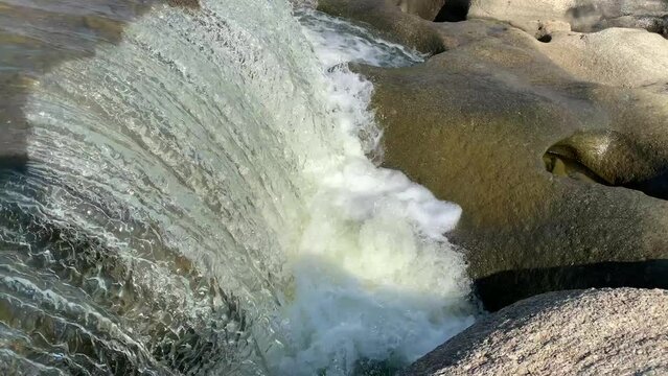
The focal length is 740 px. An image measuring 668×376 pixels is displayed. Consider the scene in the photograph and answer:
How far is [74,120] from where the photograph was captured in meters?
4.44

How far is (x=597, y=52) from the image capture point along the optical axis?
845 cm

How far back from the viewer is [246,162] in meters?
5.57

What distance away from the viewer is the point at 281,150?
615 cm

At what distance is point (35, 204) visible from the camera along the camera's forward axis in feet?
12.2

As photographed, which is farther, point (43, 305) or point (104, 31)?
point (104, 31)

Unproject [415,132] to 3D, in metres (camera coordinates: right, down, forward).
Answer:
(0.73, -0.50, 6.56)

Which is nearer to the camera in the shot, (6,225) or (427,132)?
(6,225)

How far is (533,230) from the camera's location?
19.2ft

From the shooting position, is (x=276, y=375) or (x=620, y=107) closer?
(x=276, y=375)

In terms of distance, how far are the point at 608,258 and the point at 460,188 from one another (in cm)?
135

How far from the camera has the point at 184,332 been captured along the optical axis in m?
4.32

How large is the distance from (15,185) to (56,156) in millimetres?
416

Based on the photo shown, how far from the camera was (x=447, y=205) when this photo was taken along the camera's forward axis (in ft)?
20.4

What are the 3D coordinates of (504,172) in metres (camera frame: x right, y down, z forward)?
(1.43, -0.13, 6.20)

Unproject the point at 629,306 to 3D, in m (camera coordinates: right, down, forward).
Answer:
(1.62, 0.65, 4.05)

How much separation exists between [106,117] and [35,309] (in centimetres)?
165

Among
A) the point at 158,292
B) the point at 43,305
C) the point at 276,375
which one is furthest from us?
the point at 276,375

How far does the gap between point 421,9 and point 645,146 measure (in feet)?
13.7

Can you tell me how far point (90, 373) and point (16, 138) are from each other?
4.61 feet

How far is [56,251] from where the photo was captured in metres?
3.69

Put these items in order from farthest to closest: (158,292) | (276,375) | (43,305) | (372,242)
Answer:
(372,242)
(276,375)
(158,292)
(43,305)

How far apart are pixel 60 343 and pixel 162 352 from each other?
810mm
